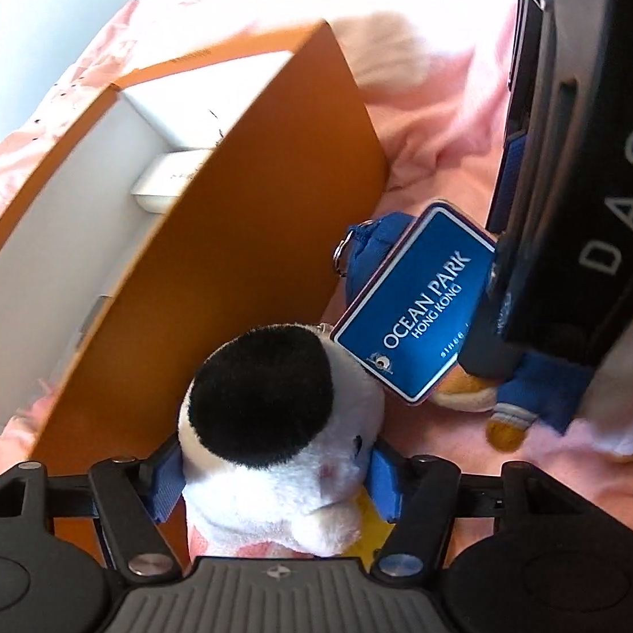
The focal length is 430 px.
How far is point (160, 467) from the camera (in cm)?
10.6
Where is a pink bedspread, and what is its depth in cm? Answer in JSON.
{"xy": [439, 134], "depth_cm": 23.6}
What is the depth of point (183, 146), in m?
0.352
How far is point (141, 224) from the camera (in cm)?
36.2
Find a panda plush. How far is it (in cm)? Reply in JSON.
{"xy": [280, 420], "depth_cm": 11.0}
